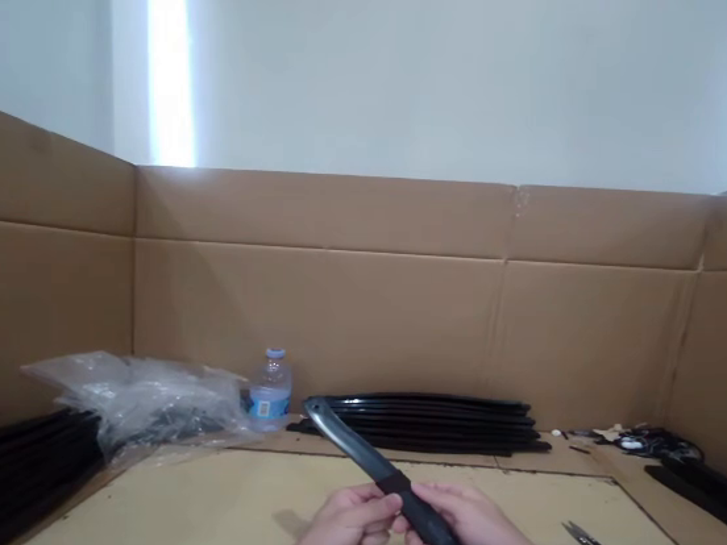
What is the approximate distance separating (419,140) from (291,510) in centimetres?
74.8

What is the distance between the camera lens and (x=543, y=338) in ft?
2.545

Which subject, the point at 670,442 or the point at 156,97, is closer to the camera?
the point at 670,442

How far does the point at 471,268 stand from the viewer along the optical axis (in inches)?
30.81

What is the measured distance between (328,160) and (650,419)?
89.4cm

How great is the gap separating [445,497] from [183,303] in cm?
69.3

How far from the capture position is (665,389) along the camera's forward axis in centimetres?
75.6

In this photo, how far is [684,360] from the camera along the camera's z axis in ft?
2.400

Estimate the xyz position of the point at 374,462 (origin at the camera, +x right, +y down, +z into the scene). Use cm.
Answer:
(1.1, 24.5, 37.7)

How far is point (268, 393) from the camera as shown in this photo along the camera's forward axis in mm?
730

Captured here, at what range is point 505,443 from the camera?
2.237 feet

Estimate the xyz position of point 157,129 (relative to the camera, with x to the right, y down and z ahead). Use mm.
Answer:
(-453, -413, 1020)

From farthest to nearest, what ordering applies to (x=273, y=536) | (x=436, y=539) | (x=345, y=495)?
(x=273, y=536)
(x=345, y=495)
(x=436, y=539)

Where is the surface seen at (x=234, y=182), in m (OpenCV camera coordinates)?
(-0.235, -0.215, 0.822)

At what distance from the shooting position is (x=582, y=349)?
2.544ft

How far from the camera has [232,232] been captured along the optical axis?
2.715ft

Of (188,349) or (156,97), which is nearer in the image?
(188,349)

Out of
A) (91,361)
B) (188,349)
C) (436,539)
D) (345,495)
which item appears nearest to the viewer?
(436,539)

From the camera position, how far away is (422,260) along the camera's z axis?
791 millimetres

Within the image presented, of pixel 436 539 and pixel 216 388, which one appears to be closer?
pixel 436 539

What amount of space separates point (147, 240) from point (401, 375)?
1.996 feet

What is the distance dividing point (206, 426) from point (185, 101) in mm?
933

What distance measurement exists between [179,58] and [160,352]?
2.805ft
